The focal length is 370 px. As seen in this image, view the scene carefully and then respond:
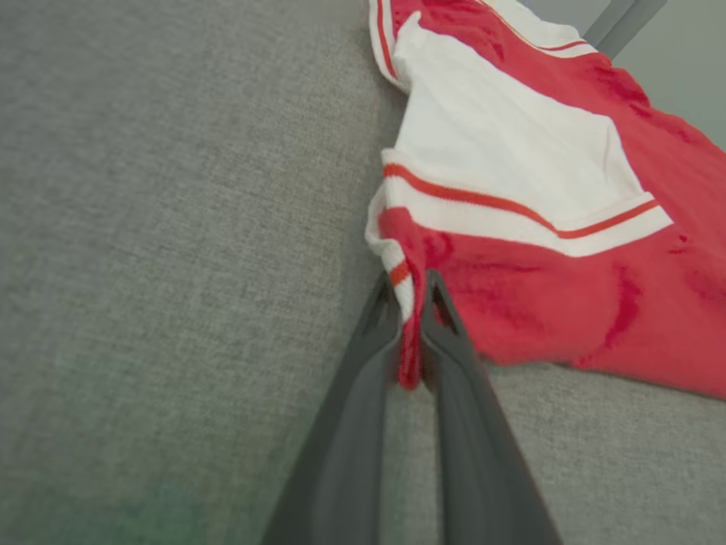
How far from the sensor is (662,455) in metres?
0.120

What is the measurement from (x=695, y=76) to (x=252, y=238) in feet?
2.590

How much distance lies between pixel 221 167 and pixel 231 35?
0.067 m

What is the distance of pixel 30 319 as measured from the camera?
84 mm

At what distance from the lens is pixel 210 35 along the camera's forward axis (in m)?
0.138

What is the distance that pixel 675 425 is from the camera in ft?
0.416

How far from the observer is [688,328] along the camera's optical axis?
0.469 feet

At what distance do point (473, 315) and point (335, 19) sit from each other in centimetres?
15.2

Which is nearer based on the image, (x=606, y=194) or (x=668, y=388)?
(x=668, y=388)

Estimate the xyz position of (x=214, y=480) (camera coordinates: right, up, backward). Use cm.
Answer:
(-3.2, -4.5, -8.3)

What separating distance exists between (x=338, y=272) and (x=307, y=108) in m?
0.067

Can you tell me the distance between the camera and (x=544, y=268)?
127mm

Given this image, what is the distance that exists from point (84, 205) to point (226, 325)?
0.048 m

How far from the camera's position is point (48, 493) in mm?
74

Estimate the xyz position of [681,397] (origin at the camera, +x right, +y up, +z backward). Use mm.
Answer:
(128, -50, -134)

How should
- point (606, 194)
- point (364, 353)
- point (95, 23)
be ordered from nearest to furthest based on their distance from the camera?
1. point (364, 353)
2. point (95, 23)
3. point (606, 194)

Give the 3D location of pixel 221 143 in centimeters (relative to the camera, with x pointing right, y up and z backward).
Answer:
(-4.4, 4.1, -11.8)

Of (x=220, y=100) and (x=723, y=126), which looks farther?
(x=723, y=126)

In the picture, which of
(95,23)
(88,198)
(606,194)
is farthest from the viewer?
(606,194)

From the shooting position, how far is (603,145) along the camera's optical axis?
175 millimetres

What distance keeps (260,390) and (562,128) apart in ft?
0.589

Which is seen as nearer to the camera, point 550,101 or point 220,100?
point 220,100

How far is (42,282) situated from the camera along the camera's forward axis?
0.288 feet
